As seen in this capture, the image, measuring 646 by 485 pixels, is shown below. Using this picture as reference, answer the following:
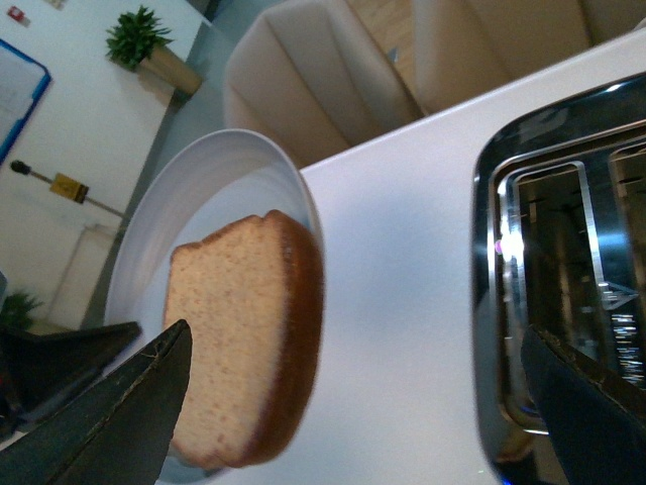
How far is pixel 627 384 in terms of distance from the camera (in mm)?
77

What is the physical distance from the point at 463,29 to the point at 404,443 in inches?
22.96

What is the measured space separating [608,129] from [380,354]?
34.6 cm

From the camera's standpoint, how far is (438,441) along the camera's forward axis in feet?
1.334

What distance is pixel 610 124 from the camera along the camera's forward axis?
0.747 ft

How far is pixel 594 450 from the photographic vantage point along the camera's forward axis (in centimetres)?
7.7

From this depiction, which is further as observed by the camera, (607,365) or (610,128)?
(610,128)

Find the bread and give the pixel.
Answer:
[243,334]

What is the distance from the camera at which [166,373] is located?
0.085 metres

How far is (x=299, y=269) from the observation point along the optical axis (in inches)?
6.90

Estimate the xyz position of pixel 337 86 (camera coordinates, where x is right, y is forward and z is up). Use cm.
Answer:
(2.9, 79.8, 32.0)

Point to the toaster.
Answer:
[565, 263]

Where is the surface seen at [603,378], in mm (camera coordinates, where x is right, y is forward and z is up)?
(55, 78, -26)

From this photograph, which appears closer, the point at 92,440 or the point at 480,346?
the point at 92,440

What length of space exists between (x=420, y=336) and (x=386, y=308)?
0.209 ft

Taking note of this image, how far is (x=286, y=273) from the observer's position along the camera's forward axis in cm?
17.6

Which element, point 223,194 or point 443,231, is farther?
point 443,231

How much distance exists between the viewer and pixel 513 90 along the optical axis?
1.738ft

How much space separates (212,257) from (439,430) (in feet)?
1.046
